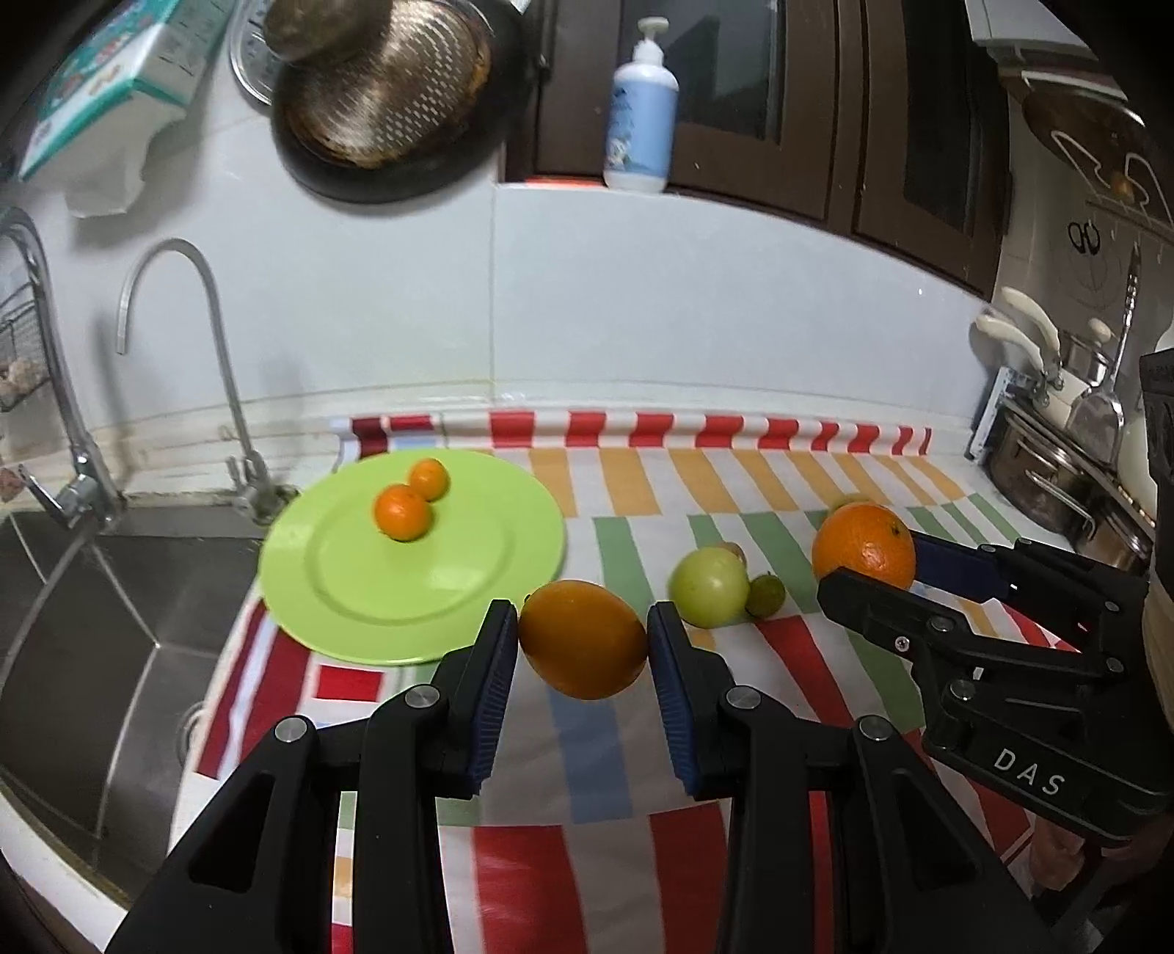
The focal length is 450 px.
Prompt: If this photo were rotated 180 degrees, would the green plate at (356, 594) end up right of centre?
Response: Yes

Prompt: If you stood in front of the camera, facing it, which way, left or right, would you turn your head to look straight at the tap at (263, 498)?
Response: Right

Prompt: To set a cup at the far left of the pair in the image, next to which object should it go, the smooth orange fruit at (580, 637) or the tap at (263, 498)?
Response: The tap

Prompt: In a depth map from this camera where larger values mean farther, would the smooth orange fruit at (580, 637) have a larger value than the tap at (263, 498)?
Response: No

Prompt: Suppose the green plate at (356, 594) moved straight down the image without any sideways drift. Would it end up in the left half of the frame?
Response: Yes

Prompt: If y grows downward from the top of the photo, does the tap at (263, 498) have a smaller y than the soap bottle at (642, 120)?
Response: No

